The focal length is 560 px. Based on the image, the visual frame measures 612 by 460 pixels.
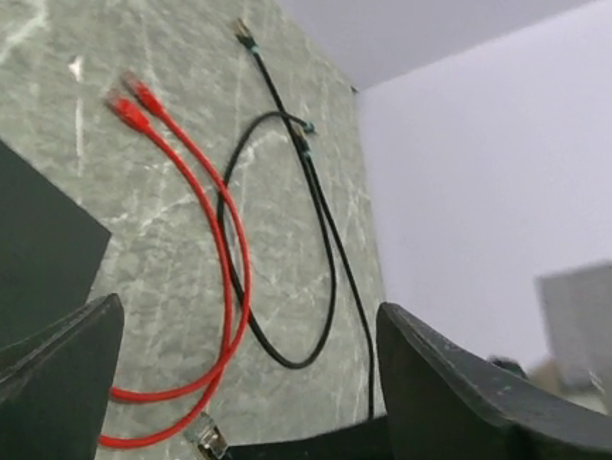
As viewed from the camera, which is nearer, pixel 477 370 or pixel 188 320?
pixel 477 370

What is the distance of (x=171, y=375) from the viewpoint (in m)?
0.41

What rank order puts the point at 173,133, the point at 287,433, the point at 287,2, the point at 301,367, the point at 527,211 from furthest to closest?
the point at 527,211 > the point at 287,2 > the point at 301,367 > the point at 287,433 > the point at 173,133

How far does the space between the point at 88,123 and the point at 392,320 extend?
0.33m

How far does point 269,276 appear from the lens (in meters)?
0.57

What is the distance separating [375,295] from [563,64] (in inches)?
17.84

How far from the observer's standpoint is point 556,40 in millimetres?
883

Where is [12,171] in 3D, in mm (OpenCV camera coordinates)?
(-163, -32, 296)

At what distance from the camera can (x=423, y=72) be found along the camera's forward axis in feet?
3.21

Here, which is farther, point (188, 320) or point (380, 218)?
point (380, 218)

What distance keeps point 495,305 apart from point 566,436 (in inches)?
32.56

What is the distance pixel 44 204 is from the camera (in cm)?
31.0

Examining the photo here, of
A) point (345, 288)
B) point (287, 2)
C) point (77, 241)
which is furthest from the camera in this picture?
point (287, 2)

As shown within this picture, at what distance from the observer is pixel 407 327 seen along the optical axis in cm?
12.0

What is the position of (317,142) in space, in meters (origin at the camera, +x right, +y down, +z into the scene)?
(0.015, -0.123, 0.784)

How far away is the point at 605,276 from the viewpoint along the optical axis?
162 millimetres

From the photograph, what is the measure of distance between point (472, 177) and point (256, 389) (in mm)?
555

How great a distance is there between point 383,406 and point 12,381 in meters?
0.72

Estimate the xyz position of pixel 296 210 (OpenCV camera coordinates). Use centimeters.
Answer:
(-1.3, -2.3, 66.7)

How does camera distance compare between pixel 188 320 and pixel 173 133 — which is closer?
pixel 188 320

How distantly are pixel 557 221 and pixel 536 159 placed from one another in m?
0.10

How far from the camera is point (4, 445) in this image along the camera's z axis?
81 mm

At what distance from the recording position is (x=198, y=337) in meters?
0.44
